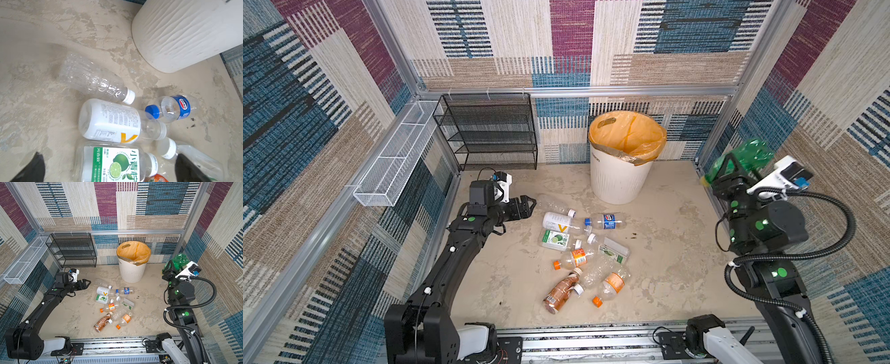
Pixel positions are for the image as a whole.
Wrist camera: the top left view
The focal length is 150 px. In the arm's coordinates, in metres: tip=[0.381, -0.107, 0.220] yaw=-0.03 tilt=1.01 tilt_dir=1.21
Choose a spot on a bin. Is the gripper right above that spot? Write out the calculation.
Bin: pixel (206, 21)
Where the gripper would land: (57, 157)
Gap right in the image ≈ 0.217 m
Gap up in the image ≈ 0.223 m
Image right, in the arm's axes = (cos(yaw), sin(yaw)) = (cos(-0.03), sin(-0.03)) = (1.000, -0.030)
Image up, in the arm's axes = (-sin(yaw), cos(yaw)) = (0.030, 1.000)
Move = gap right * image right + gap up * image up = 0.217 * (1.000, -0.030) + 0.223 * (0.030, 1.000) = (0.224, 0.216) m
Goal = tip + move = (0.381, -0.107) + (0.224, 0.216) = (0.605, 0.109) m
Distance to move = sqrt(0.224^2 + 0.216^2) = 0.311 m
Lined up (within 0.02 m)? 0.311 >= 0.02, so no
